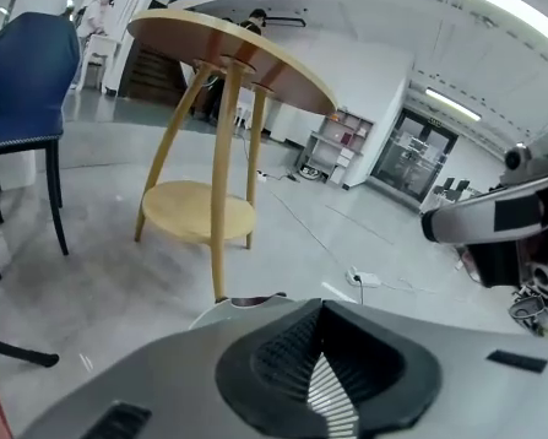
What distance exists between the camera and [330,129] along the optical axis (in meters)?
2.995

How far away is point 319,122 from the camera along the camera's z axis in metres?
3.060

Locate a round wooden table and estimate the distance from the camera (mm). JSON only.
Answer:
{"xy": [229, 61], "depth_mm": 324}

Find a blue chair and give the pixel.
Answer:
(15, 93)

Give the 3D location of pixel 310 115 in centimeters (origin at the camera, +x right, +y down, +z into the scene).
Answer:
(62.1, -194.2, 311.2)

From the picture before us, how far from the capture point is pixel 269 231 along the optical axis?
46.49 inches

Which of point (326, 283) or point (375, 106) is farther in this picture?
point (375, 106)

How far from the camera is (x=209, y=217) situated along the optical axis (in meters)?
0.576

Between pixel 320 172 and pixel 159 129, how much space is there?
2.502 meters

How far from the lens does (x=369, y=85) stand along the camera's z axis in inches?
96.09

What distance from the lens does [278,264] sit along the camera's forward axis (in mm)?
940

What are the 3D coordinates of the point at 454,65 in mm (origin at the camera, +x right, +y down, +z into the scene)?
(2763, -2562, 1513)

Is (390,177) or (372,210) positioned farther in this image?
(390,177)

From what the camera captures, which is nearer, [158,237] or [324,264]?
[158,237]

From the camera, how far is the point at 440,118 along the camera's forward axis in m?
3.076

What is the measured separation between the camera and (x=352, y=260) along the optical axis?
3.863ft

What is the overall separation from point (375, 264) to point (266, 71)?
1357mm

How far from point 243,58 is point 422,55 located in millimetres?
3895

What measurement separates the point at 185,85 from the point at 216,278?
13.783 feet
